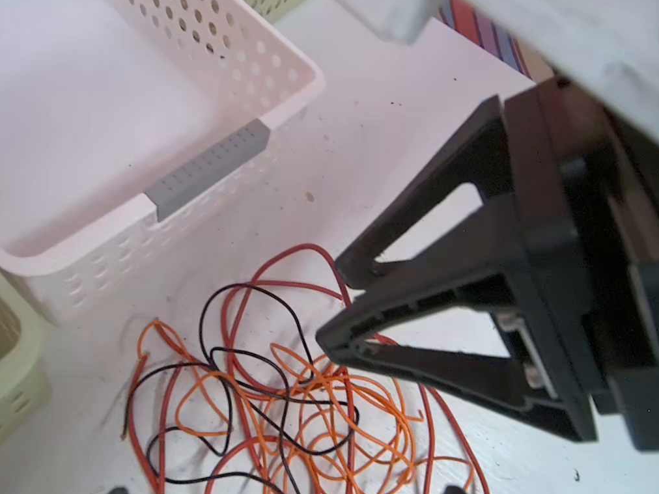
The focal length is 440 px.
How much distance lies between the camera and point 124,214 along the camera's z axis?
7.40 inches

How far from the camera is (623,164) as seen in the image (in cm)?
10.0

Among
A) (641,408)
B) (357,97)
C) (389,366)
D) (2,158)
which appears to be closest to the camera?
(641,408)

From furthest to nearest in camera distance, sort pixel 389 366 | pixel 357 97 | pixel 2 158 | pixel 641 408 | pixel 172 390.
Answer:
pixel 357 97, pixel 2 158, pixel 172 390, pixel 389 366, pixel 641 408

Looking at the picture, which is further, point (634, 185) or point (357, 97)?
point (357, 97)

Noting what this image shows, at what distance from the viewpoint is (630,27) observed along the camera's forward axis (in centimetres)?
9.1

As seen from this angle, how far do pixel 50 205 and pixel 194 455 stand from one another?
0.172 meters

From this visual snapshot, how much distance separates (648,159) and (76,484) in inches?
9.83

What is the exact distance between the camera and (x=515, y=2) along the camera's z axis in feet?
0.266

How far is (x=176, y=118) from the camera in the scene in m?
0.330

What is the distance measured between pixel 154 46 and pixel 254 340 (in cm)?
25.0

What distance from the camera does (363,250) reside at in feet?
0.547

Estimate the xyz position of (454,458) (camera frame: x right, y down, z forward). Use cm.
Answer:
(7.5, 12.2, 27.3)

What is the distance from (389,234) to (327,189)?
0.192m

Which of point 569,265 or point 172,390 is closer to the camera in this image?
point 569,265

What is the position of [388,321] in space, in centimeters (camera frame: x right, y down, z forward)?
(1.6, 2.0, 12.8)

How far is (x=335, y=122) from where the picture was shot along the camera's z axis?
15.33 inches

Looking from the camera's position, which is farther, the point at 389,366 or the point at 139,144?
the point at 139,144

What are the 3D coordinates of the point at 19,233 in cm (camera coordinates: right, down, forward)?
(-18.9, -0.8, 24.7)

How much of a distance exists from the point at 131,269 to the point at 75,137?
0.116 m

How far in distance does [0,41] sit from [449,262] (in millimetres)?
372

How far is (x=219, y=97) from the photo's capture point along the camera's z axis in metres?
0.346

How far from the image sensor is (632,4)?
90 mm
